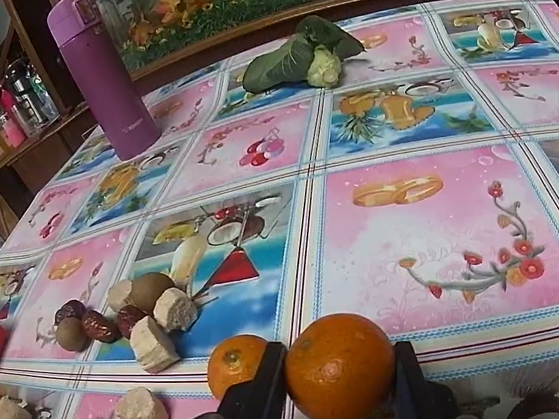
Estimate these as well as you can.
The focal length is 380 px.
the orange @ (339,370) grasp width = 3.1 cm
the purple bottle @ (84,42)/the orange @ (339,370) farther from lens = The purple bottle
